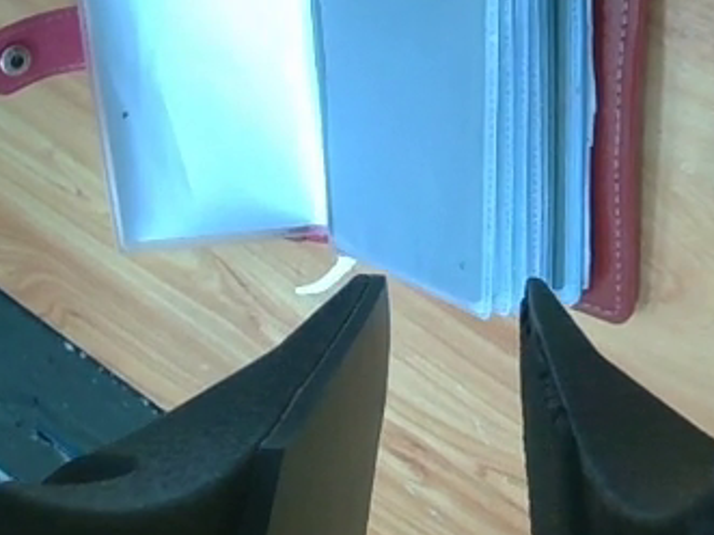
Between the point at (624, 410) and the point at (197, 387), the lens is nearest to the point at (624, 410).
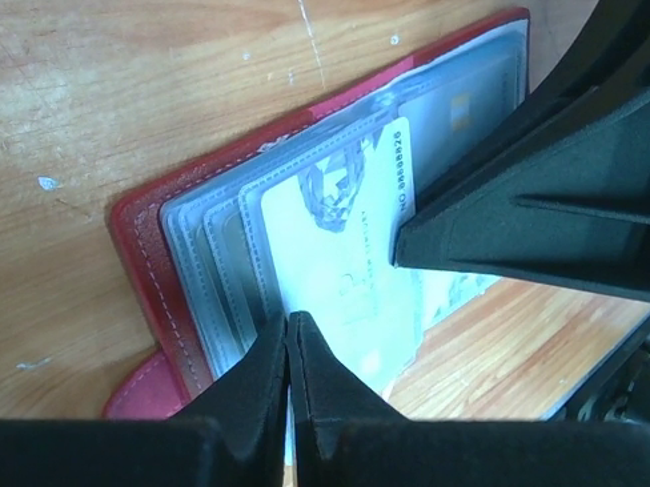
Between the point at (354, 453) and the point at (484, 100), the lens is nearest to the point at (354, 453).
